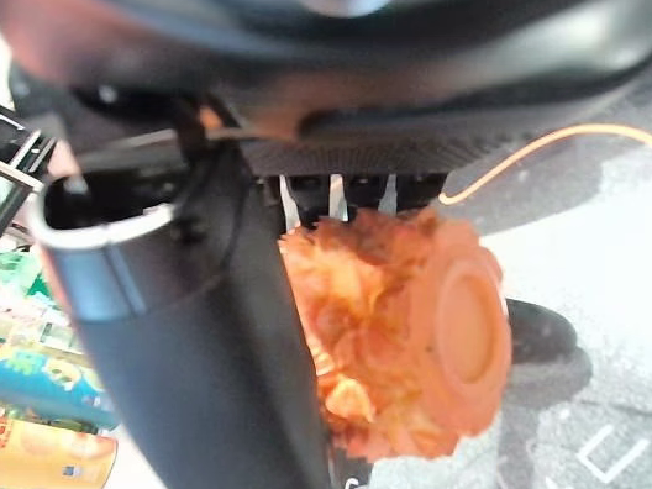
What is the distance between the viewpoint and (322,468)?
8.0 centimetres

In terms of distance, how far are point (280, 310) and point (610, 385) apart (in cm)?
13.4

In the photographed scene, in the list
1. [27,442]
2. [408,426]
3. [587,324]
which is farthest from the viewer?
[27,442]

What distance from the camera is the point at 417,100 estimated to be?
50 millimetres

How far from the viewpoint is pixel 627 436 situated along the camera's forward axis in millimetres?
119

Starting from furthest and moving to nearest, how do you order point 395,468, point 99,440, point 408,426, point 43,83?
1. point 99,440
2. point 395,468
3. point 408,426
4. point 43,83

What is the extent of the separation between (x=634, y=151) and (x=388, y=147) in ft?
0.55

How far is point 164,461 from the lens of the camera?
0.209 feet

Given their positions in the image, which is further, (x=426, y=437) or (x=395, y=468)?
(x=395, y=468)

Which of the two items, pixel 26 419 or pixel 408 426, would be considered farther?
pixel 26 419

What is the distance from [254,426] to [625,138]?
0.670 ft

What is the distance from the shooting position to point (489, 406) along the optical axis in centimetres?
10.1

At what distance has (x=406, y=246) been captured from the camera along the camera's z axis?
0.10 metres

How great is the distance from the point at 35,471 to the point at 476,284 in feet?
1.37

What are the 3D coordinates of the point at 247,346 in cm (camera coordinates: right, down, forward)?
(-1.3, 1.7, 6.0)

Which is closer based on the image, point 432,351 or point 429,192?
point 432,351

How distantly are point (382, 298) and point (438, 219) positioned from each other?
0.098 feet

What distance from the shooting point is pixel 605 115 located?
189mm

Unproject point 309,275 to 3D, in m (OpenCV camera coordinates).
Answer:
(-0.005, 0.009, 0.106)

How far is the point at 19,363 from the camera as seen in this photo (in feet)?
1.16

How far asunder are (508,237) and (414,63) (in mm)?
174

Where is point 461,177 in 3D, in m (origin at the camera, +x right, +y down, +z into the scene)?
(0.088, -0.043, 0.247)

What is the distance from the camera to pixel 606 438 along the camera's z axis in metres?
0.12
